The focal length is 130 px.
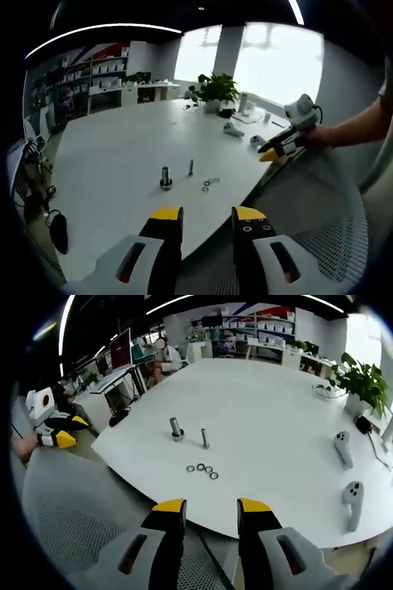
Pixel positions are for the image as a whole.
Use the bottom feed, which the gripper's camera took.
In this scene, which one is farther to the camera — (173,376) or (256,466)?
(173,376)

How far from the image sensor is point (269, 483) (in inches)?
9.65

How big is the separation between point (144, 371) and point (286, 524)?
368.8 centimetres

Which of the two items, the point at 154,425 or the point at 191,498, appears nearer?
the point at 191,498

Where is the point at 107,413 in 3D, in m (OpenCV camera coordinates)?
(-1.638, -0.475, 1.640)

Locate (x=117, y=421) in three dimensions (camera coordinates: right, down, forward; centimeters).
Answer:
(-41.3, -9.6, 49.0)

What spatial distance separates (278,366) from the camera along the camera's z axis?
818 mm

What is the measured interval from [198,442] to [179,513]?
0.898 ft

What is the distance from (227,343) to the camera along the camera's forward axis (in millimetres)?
3534

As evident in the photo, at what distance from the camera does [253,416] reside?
0.397m

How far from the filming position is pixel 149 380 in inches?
111.78

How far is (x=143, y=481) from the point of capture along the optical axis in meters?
0.284

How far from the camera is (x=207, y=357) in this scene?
354.2 centimetres

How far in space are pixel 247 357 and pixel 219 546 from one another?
11.230 ft

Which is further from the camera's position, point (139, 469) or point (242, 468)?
point (139, 469)

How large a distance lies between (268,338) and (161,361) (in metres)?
4.273

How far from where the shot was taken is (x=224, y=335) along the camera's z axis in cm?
383.3
